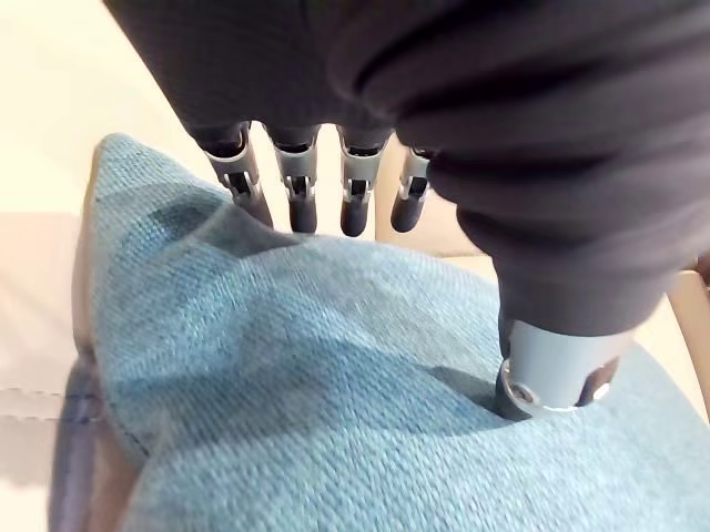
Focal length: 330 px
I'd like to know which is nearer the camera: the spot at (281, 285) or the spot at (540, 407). The spot at (540, 407) is in front.
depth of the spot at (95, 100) Estimated at 13.6 cm.
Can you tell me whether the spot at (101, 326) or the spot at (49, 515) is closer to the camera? The spot at (49, 515), I think.
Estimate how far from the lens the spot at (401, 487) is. The camera is 9.0 cm from the spot at (401, 487).
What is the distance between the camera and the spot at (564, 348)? The camera is 7.4 cm from the spot at (564, 348).
